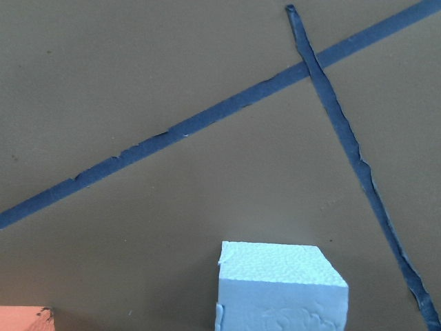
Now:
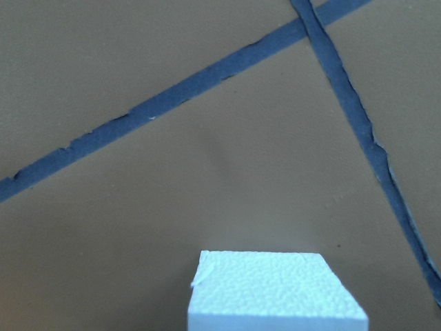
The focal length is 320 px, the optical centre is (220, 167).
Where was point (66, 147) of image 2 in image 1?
[117, 156]
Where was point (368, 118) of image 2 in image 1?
[356, 140]
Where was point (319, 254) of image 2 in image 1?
[316, 247]
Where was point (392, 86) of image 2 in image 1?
[375, 116]
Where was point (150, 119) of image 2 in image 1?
[184, 136]
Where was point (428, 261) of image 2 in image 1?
[402, 255]
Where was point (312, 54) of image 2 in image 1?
[313, 89]
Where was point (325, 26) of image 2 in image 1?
[323, 68]
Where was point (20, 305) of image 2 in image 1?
[74, 281]
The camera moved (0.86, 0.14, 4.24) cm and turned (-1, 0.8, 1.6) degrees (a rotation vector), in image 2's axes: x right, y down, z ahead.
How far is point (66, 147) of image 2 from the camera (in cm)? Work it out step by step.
In image 1: (117, 156)
Lens distortion: small
With the camera's turn undone = (117, 156) rotated by (1, -0.8, -1.6) degrees = (112, 153)
Parallax in x = 112 - 66 = 46 px
Pixels from centre = 112 - 220 = -108 px
Depth = (focal length · move right - pixels from centre · move ahead) / parallax = (320 · 0.86 - (-108) · 4.24) / 46 = (275.2 - (-457.92)) / 46 = 733.12 / 46 = 15.9 cm
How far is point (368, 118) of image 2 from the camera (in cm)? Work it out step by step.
In image 1: (356, 140)
Lens distortion: small
With the camera's turn undone = (356, 140) rotated by (1, -0.8, -1.6) degrees = (350, 131)
Parallax in x = 350 - 368 = -18 px
Pixels from centre = 350 - 220 = 130 px
Depth = (focal length · move right - pixels from centre · move ahead) / parallax = (320 · 0.86 - 130 · 4.24) / (-18) = (275.2 - 551.2) / (-18) = -276 / (-18) = 15.3 cm
